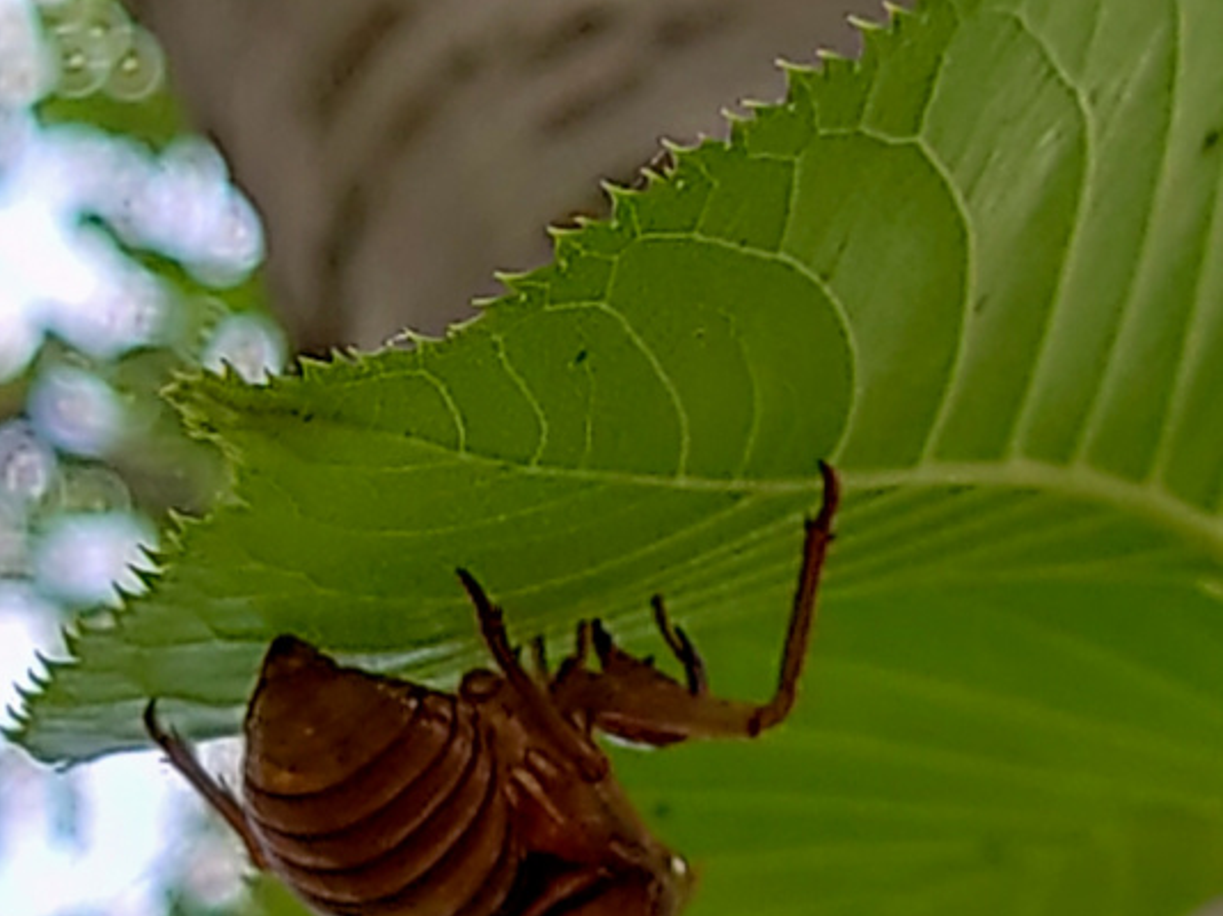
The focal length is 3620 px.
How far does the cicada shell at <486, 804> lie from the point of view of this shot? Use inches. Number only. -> 6.9
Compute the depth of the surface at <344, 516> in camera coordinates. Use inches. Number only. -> 5.6
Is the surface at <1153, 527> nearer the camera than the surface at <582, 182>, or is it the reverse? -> surface at <1153, 527>
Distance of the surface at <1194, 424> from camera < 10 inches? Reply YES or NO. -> YES.
